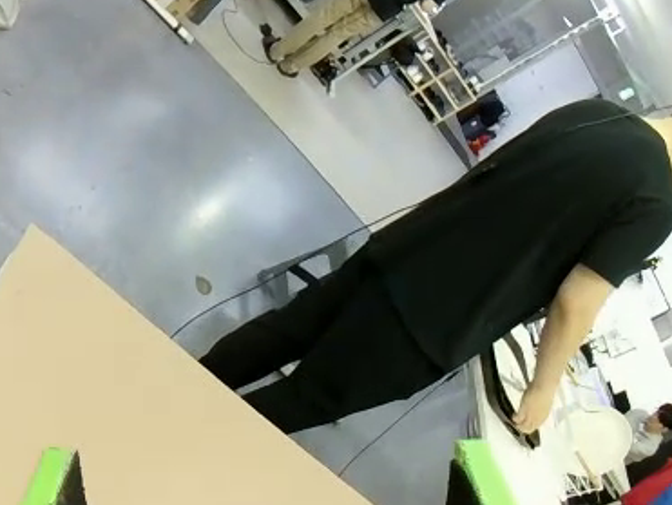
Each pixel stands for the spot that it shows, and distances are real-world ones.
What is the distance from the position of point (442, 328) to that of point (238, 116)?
2.200 meters

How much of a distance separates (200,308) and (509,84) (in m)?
4.543

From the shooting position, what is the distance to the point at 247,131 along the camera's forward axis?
3.118 metres

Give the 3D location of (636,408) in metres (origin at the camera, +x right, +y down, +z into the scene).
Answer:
(2.453, 1.215, 4.837)

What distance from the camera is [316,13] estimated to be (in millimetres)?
3673

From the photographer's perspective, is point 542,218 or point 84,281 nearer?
point 84,281

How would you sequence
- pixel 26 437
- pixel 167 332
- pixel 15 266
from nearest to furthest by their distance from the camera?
pixel 26 437 < pixel 15 266 < pixel 167 332

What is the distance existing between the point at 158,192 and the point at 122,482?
6.039 ft

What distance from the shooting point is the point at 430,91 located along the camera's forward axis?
235.56 inches

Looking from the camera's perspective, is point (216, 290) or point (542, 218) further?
point (216, 290)

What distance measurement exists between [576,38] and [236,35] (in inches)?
135.60

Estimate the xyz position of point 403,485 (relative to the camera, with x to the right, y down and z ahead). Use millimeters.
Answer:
(319, 1046, 2831)

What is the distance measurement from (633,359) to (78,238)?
4778 millimetres

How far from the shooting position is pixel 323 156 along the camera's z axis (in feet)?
12.419

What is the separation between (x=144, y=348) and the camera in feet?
2.137

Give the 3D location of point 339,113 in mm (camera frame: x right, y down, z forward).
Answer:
(36, -964, 4483)

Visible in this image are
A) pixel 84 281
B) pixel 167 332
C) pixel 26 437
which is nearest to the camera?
pixel 26 437

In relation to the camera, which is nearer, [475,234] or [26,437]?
[26,437]

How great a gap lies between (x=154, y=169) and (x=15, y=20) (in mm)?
744

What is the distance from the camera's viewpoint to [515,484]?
150.4 cm

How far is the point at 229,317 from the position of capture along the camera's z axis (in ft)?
7.533

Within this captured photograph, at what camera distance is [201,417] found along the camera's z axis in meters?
0.676

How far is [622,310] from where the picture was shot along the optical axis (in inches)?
191.01
